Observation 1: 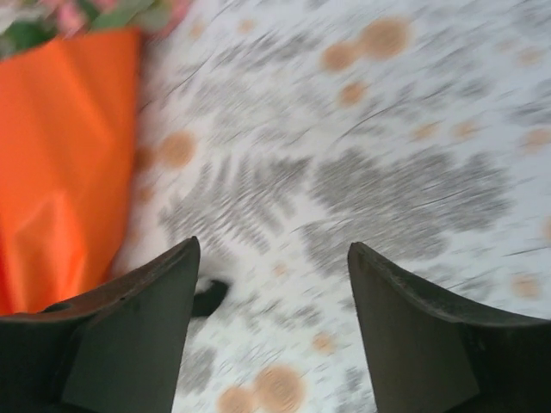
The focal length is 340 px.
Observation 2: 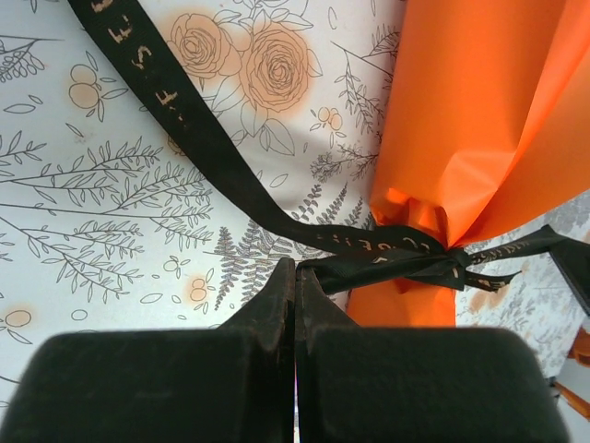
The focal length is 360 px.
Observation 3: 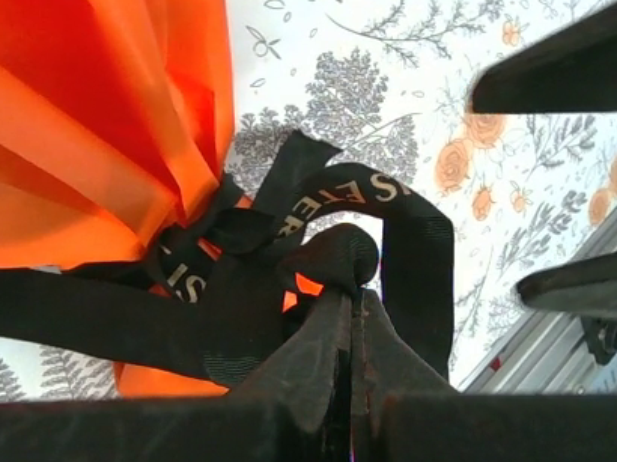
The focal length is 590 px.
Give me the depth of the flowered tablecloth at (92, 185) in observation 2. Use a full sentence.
The depth at the flowered tablecloth at (92, 185) in observation 2 is 153 mm.
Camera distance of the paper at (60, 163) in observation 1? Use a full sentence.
Along the camera's viewing axis, the paper at (60, 163) in observation 1 is 287 mm out.
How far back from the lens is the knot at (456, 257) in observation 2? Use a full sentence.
The z-distance from the camera to the knot at (456, 257) in observation 2 is 218 mm.
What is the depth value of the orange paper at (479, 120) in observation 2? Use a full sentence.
In camera coordinates, the orange paper at (479, 120) in observation 2 has a depth of 190 mm.
